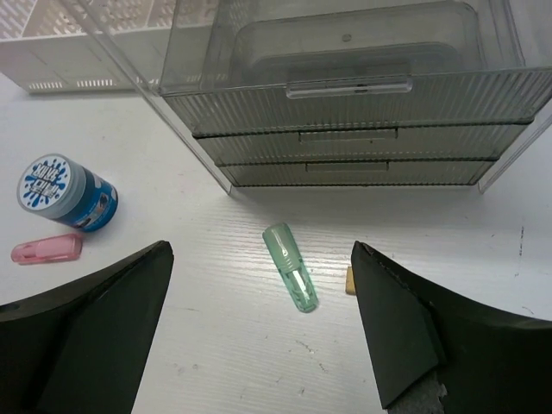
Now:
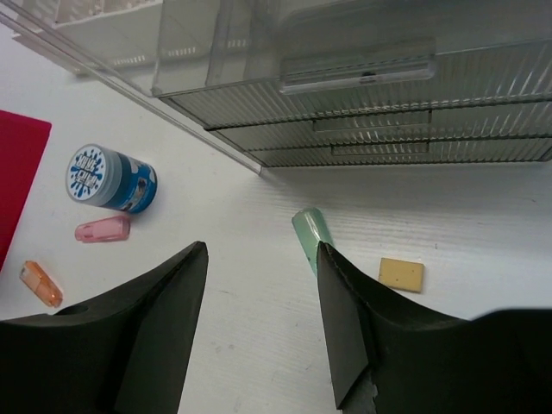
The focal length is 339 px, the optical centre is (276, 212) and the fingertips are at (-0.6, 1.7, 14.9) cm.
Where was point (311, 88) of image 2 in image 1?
[314, 93]
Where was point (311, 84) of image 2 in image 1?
[314, 91]
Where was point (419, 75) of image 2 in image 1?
[400, 88]
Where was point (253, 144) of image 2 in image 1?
[233, 157]
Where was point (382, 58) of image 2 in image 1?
[371, 75]
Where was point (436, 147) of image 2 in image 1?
[394, 168]
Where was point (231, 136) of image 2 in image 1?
[215, 147]
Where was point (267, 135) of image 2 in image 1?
[250, 148]
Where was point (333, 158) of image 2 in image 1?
[304, 176]
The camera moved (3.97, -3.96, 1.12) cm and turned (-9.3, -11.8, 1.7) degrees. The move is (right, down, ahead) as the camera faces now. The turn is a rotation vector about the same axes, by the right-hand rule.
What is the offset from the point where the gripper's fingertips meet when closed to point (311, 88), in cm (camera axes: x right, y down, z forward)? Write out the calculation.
Match in image 1: (314, 93)
Lens distortion: small
With the camera's turn undone = (314, 93) rotated by (9.3, 11.8, -1.7) degrees = (389, 17)
Parallax in x = 389 - 311 = 78 px
Pixels from centre = 389 - 276 = 113 px
Depth = (focal length * move right - pixels from centre * move ahead) / parallax = (339 * 3.97 - 113 * 1.12) / 78 = (1345.83 - 126.56) / 78 = 1219.27 / 78 = 15.6 cm
Right of the camera = (x - centre x) * depth / focal length = (311 - 276) * 15.6 / 339 = 1.6 cm
Down from the camera = (y - centre y) * depth / focal length = (88 - 212) * 15.6 / 339 = -5.7 cm
Offset = (right, down, depth) - fingertips = (1.6, -5.7, 15.6) - (-0.6, 1.7, 14.9) = (2.2, -7.4, 0.7) cm
Between the fingers? no
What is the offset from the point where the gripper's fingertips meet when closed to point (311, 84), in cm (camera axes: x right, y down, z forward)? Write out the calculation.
Match in image 1: (314, 91)
Lens distortion: small
With the camera's turn undone = (314, 91) rotated by (9.3, 11.8, -1.7) degrees = (389, 14)
Parallax in x = 389 - 311 = 78 px
Pixels from centre = 389 - 276 = 113 px
Depth = (focal length * move right - pixels from centre * move ahead) / parallax = (339 * 3.97 - 113 * 1.12) / 78 = (1345.83 - 126.56) / 78 = 1219.27 / 78 = 15.6 cm
Right of the camera = (x - centre x) * depth / focal length = (311 - 276) * 15.6 / 339 = 1.6 cm
Down from the camera = (y - centre y) * depth / focal length = (84 - 212) * 15.6 / 339 = -5.9 cm
Offset = (right, down, depth) - fingertips = (1.6, -5.9, 15.6) - (-0.6, 1.7, 14.9) = (2.2, -7.6, 0.7) cm
Between the fingers? no
